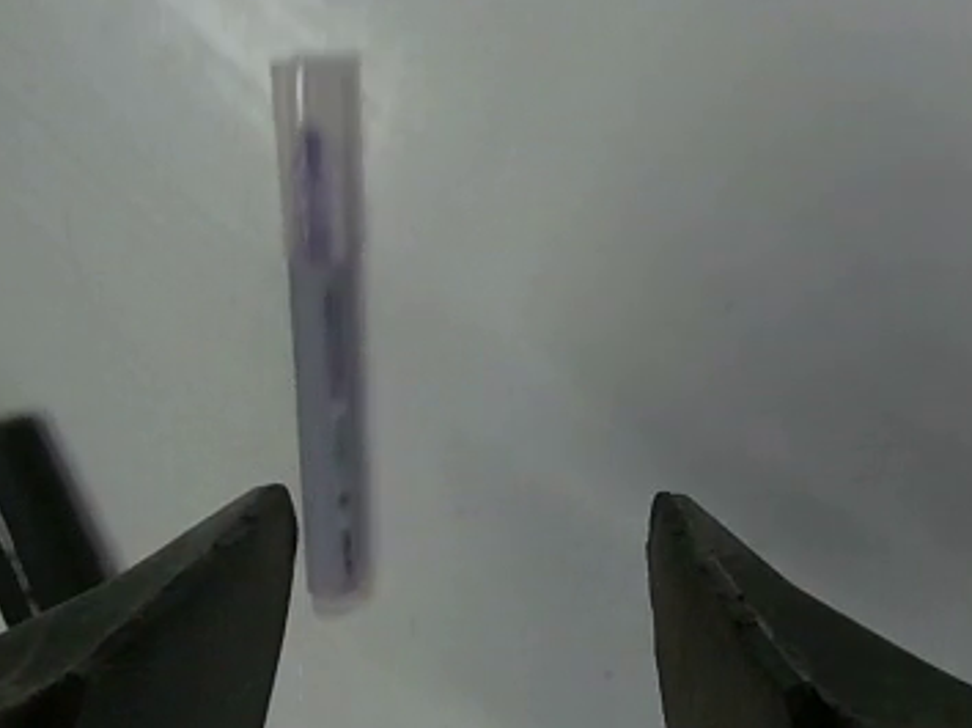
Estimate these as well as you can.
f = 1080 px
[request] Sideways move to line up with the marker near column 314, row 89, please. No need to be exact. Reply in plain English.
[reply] The side offset from the fingertips to the marker near column 314, row 89 works out to 3 centimetres to the left.
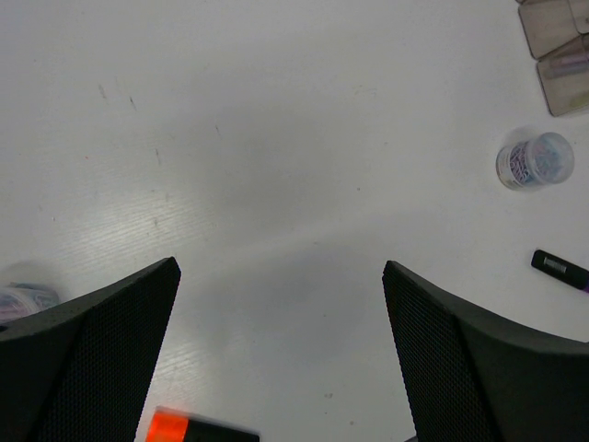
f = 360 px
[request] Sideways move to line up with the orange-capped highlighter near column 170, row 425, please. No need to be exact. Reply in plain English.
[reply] The side offset from the fingertips to the orange-capped highlighter near column 170, row 425 works out to 11 centimetres to the left.
